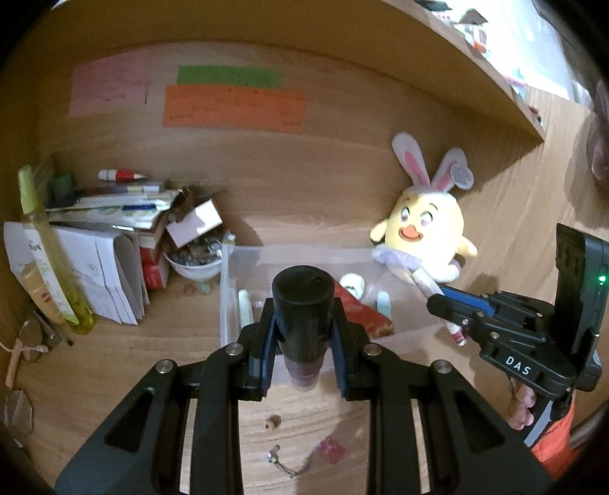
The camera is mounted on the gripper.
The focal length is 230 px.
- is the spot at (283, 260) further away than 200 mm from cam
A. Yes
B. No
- A.
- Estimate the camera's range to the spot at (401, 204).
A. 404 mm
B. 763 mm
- A.
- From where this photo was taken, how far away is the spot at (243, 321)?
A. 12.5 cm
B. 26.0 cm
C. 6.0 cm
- B.
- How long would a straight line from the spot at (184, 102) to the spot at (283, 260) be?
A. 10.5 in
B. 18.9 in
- A.
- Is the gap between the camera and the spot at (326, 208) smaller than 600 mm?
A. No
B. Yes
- B.
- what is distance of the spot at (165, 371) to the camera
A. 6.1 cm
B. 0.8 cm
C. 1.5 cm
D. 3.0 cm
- A.
